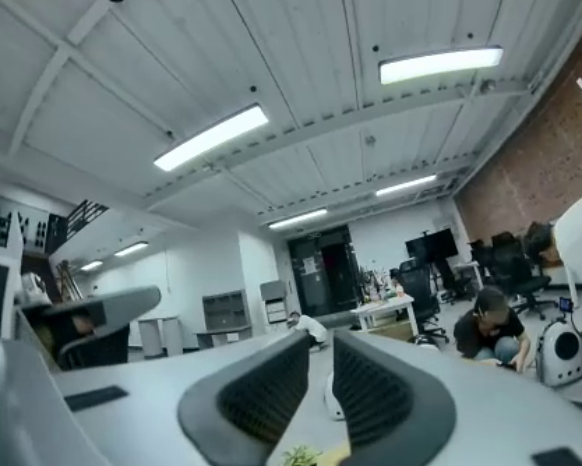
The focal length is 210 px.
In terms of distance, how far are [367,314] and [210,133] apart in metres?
2.229

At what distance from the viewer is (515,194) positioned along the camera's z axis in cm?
234.1

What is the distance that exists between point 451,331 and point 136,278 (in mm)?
6313

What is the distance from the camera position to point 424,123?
2434 millimetres

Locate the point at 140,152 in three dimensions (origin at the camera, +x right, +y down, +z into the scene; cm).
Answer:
(-182.7, -93.3, 221.2)

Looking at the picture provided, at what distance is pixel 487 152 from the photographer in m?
2.709

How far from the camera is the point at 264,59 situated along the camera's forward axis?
148.3cm

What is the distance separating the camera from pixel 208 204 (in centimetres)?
381.1

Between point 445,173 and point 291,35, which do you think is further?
point 445,173

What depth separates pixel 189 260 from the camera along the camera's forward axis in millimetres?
4123

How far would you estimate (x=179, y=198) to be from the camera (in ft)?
11.198

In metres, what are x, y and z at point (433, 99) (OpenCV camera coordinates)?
(1.604, -1.557, 1.845)

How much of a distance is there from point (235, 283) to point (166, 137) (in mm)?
2536

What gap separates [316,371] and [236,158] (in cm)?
294.7

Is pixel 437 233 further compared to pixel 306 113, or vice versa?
pixel 437 233

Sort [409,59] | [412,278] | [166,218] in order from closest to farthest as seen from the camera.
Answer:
[409,59] → [412,278] → [166,218]

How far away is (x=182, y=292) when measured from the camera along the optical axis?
401.2cm

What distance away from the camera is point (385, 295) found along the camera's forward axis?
2069mm

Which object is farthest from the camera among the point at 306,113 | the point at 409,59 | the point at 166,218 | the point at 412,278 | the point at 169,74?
the point at 166,218

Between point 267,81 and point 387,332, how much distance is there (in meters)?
2.717

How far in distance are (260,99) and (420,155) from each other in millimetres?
2992

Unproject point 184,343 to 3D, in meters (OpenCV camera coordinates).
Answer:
(-2.110, 2.149, 3.737)
